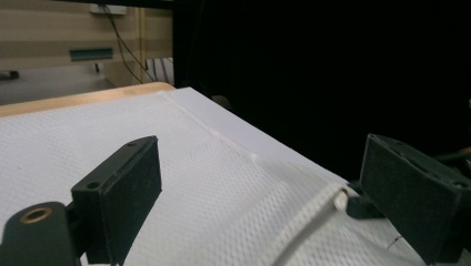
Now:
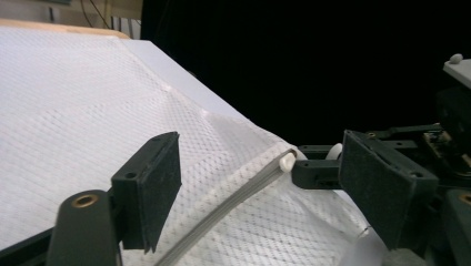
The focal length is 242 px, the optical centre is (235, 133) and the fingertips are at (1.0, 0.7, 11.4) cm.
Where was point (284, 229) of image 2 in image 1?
[347, 259]
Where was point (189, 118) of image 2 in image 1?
[241, 161]
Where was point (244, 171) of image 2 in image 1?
[306, 211]
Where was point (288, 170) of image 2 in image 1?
[342, 208]
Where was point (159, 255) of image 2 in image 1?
out of view
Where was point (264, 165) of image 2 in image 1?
[322, 205]
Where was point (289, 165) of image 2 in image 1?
[343, 204]
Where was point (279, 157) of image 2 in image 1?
[333, 198]
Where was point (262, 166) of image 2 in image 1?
[320, 206]
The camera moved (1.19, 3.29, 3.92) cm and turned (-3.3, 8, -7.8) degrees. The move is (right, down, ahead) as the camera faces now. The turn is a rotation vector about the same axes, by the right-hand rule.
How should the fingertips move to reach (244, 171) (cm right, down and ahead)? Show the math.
Match in image 1: (306, 211)
Lens distortion: small
Corrected for the turn = (306, 211) rotated by (3.3, -8, 7.8) degrees = (260, 200)
Disparity in y = 200 − 171 = 29 px
Pixels from centre = 200 − 133 = 67 px
Depth = (focal length × move down − pixels from centre × move ahead) / disparity = (242 × 3.29 − 67 × 3.92) / 29 = (796.18 − 262.64) / 29 = 533.54 / 29 = 18.4 cm
Right of the camera = (x − centre x) × depth / focal length = (244 − 235) × 18.4 / 242 = 0.7 cm
Down from the camera = (y − centre y) × depth / focal length = (171 − 133) × 18.4 / 242 = 2.9 cm
Offset = (right, down, depth) − fingertips = (0.7, 2.9, 18.4) − (1.0, 0.7, 11.4) = (-0.3, 2.2, 7.0) cm
Would closing now pinch that exact spot? no
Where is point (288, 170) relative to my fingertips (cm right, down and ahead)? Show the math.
Match in image 1: (342, 208)
Lens distortion: small
Corrected for the turn = (342, 208) rotated by (3.3, -8, 7.8) degrees = (293, 201)
Disparity in y = 201 − 170 = 31 px
Pixels from centre = 201 − 133 = 68 px
Depth = (focal length × move down − pixels from centre × move ahead) / disparity = (242 × 3.29 − 68 × 3.92) / 31 = (796.18 − 266.56) / 31 = 529.62 / 31 = 17.1 cm
Right of the camera = (x − centre x) × depth / focal length = (288 − 235) × 17.1 / 242 = 3.7 cm
Down from the camera = (y − centre y) × depth / focal length = (170 − 133) × 17.1 / 242 = 2.6 cm
Offset = (right, down, depth) − fingertips = (3.7, 2.6, 17.1) − (1.0, 0.7, 11.4) = (2.7, 1.9, 5.7) cm
Would closing now pinch that exact spot? no
